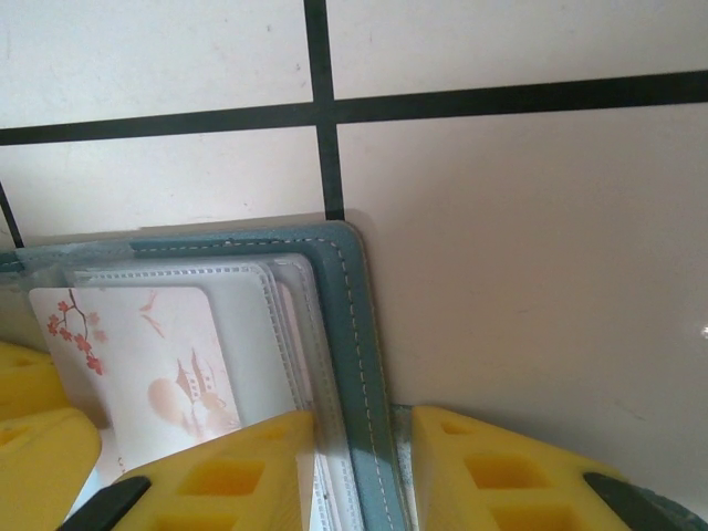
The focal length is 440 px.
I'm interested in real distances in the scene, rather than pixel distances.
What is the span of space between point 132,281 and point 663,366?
0.349ft

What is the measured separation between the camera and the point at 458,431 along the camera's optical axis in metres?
0.078

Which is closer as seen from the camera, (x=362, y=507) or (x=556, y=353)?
(x=556, y=353)

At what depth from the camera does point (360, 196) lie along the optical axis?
7.9 centimetres

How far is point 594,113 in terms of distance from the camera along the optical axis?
2.39 inches

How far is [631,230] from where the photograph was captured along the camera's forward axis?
0.064 m

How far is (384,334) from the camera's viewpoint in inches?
3.44

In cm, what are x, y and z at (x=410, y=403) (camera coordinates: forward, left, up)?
(9.1, -1.2, -2.8)

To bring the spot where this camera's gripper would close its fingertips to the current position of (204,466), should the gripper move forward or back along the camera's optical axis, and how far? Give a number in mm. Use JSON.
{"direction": "back", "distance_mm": 24}

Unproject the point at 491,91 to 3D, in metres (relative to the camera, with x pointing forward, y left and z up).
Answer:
(0.065, -0.021, 0.027)

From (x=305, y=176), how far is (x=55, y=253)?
77mm

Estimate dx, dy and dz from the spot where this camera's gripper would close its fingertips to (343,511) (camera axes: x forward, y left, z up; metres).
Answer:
(0.009, 0.004, -0.022)

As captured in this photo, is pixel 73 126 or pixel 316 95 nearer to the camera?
pixel 316 95

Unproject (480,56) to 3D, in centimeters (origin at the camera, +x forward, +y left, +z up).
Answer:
(6.3, -1.9, 3.1)

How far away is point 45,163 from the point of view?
0.348 ft

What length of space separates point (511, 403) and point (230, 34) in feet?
0.277

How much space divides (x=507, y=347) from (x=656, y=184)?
0.035m

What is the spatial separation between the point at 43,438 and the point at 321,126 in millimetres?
92

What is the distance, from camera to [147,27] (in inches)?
3.22

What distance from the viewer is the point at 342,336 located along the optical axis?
3.42 inches

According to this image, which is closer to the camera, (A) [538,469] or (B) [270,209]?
(A) [538,469]

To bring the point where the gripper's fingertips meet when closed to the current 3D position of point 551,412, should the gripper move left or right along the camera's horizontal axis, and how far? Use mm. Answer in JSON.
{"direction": "right", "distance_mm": 34}

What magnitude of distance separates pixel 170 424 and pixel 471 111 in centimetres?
10.0

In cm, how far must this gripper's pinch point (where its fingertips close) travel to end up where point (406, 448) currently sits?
1.1

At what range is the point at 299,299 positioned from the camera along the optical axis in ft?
0.280
